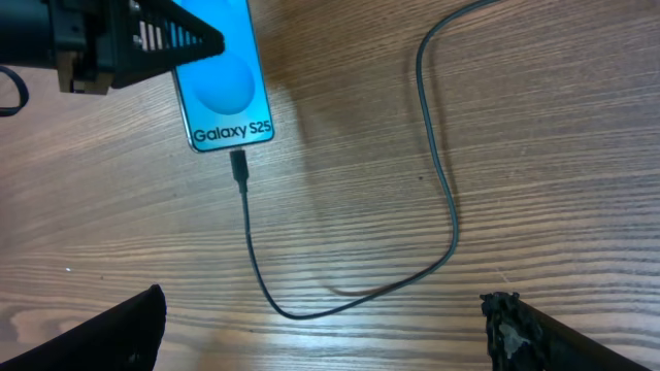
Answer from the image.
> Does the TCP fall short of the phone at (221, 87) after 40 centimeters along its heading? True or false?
false
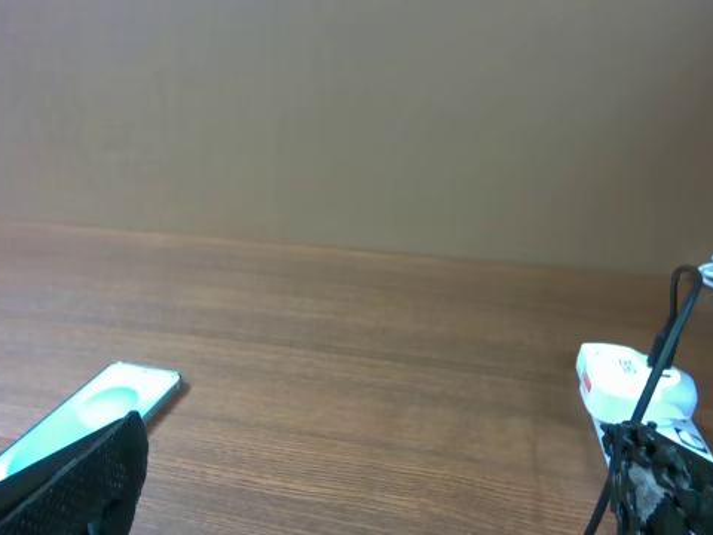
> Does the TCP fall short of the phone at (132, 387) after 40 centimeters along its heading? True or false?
false
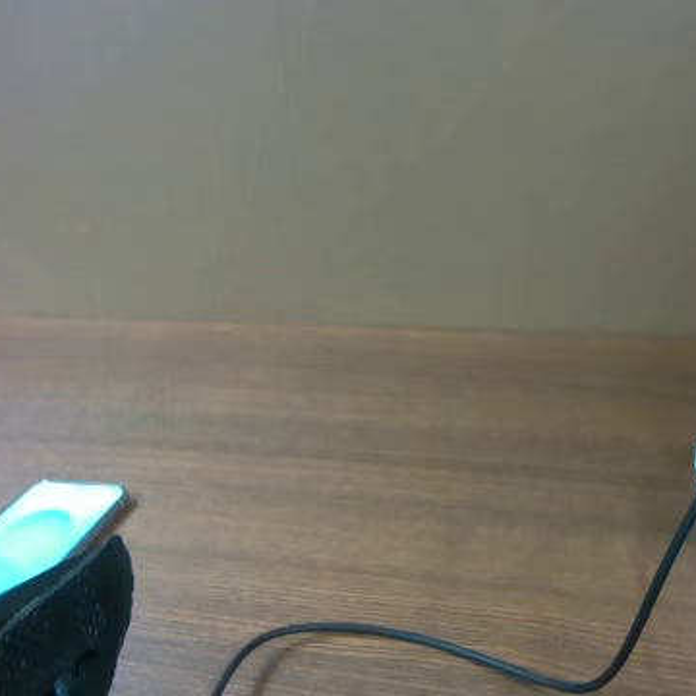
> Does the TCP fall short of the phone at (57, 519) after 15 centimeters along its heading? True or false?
true
